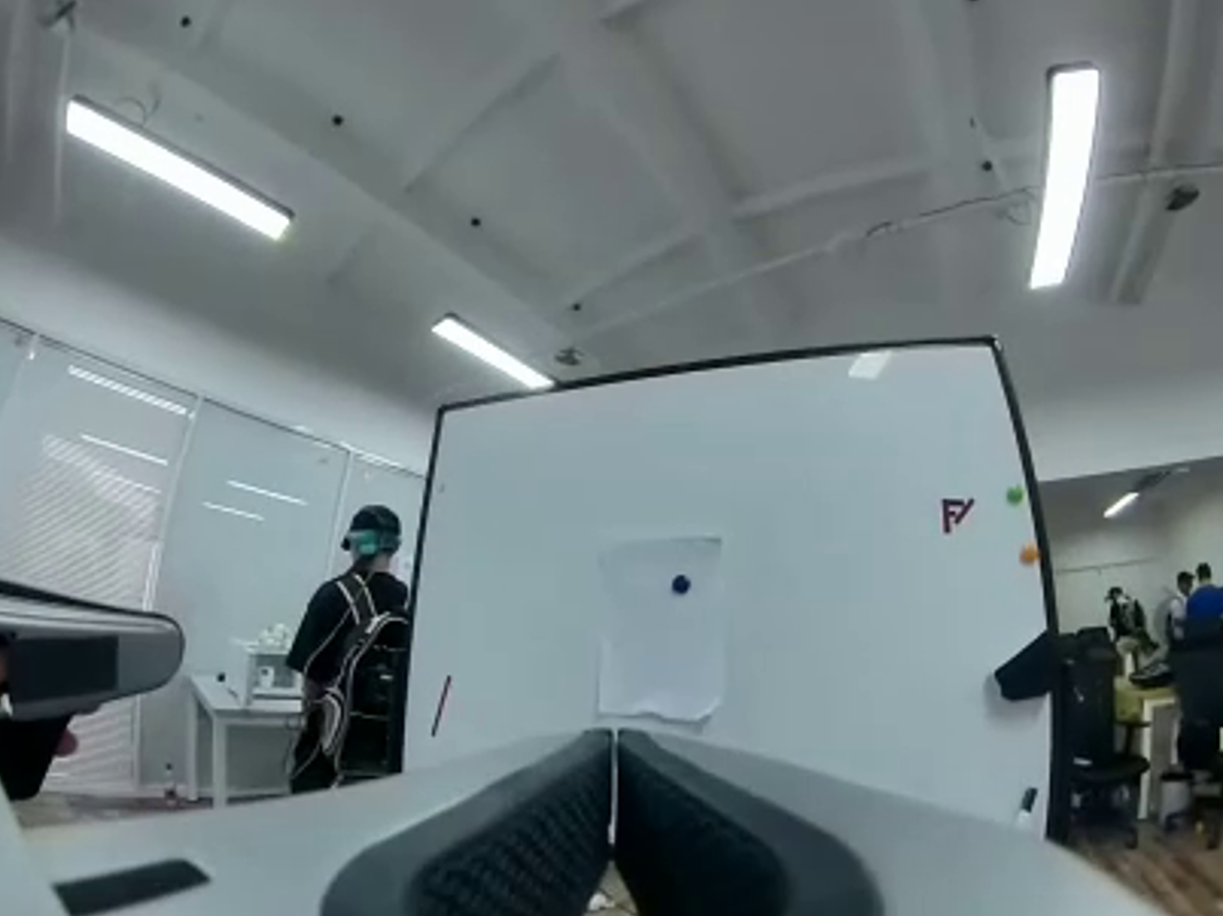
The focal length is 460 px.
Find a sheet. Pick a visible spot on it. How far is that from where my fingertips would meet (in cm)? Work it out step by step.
Where the fingertips would meet: pixel (582, 720), depth ≈ 10.7 cm
Sheet: pixel (667, 625), depth ≈ 78.0 cm
Ahead = object depth - fingertip depth = 78.0 - 10.7 = 67.3 cm
Right of the fingertips ≈ 10.6 cm
Down from the fingertips ≈ 15.8 cm
Distance = sqrt(ahead^2 + right^2 + down^2) = sqrt(67.3^2 + 10.6^2 + 15.8^2) = 69.9 cm
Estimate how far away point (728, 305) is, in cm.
367.6
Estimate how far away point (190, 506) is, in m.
2.346
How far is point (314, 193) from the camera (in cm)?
238.0
